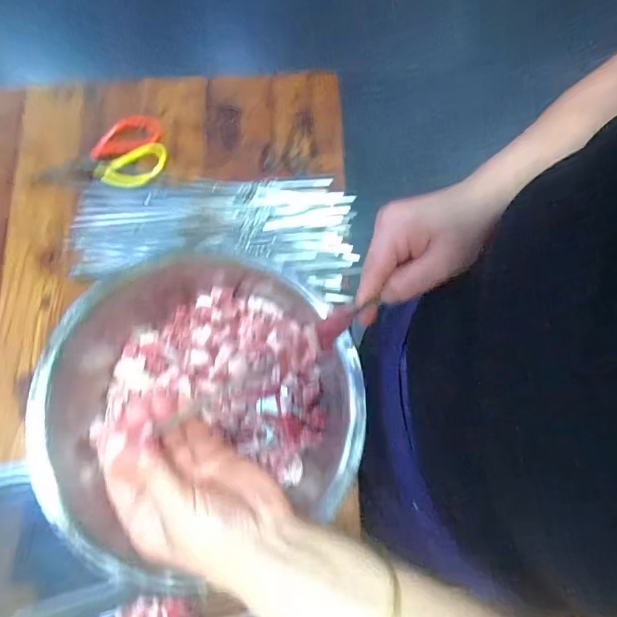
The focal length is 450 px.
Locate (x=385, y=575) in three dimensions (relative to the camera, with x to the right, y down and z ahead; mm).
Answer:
(47, 164, 277)

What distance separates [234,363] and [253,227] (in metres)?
0.181

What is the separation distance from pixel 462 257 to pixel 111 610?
518mm

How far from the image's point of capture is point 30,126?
1.980 feet

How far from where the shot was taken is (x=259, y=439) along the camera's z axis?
1.763ft

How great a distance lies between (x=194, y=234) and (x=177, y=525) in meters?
0.415

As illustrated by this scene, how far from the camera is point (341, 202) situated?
0.615 meters

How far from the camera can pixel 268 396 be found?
54.6 centimetres

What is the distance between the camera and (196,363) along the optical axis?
54.3cm

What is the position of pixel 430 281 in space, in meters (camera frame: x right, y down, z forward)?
(0.090, -0.020, 0.332)

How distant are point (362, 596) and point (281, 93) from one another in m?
0.633

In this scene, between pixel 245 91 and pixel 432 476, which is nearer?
pixel 432 476

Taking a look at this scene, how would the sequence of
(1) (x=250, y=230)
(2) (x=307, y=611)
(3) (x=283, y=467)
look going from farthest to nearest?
(1) (x=250, y=230) > (3) (x=283, y=467) > (2) (x=307, y=611)

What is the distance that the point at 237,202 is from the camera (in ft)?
1.994

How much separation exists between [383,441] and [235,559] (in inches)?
7.73

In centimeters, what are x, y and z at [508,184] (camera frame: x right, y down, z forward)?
(14.7, -9.1, 33.0)

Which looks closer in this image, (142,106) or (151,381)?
(151,381)

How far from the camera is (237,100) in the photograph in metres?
0.654

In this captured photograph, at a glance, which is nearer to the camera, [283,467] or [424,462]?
[424,462]

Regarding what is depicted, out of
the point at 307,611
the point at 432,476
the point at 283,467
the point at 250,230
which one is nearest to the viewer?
the point at 307,611

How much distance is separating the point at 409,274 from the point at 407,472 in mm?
194

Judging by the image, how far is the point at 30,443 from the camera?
0.447 m

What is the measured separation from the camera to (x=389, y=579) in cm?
27.6
